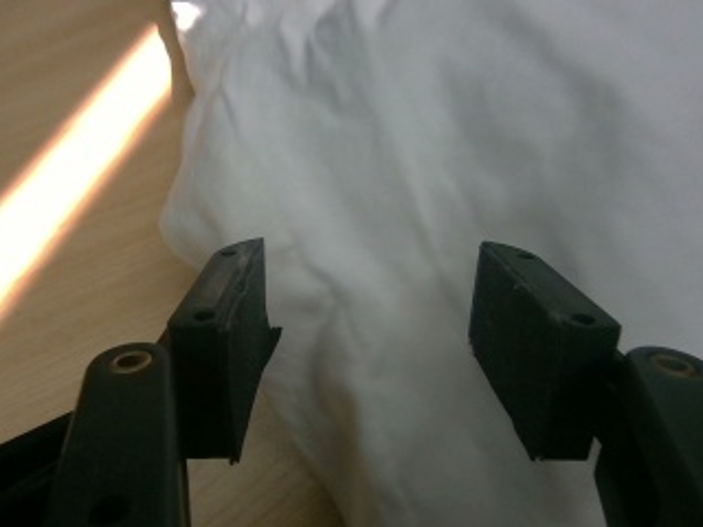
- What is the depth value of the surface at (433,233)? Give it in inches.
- approximately 7.1 inches
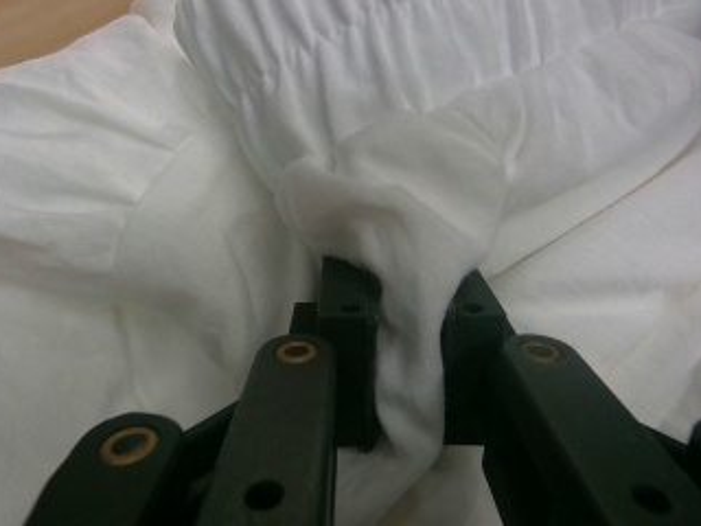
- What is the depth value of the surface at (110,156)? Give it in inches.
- approximately 4.7 inches
